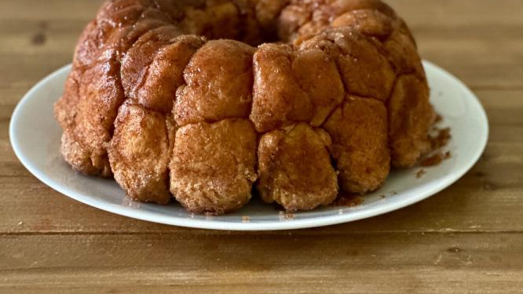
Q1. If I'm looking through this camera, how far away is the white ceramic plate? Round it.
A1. 29in

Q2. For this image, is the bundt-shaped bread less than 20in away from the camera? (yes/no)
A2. no

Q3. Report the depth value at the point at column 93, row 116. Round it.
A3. 30in

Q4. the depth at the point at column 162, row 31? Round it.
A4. 30in

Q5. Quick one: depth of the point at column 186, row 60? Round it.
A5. 29in

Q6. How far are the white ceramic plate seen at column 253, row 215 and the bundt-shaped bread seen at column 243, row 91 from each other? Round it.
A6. 3in

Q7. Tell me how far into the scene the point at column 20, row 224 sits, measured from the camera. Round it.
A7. 29in

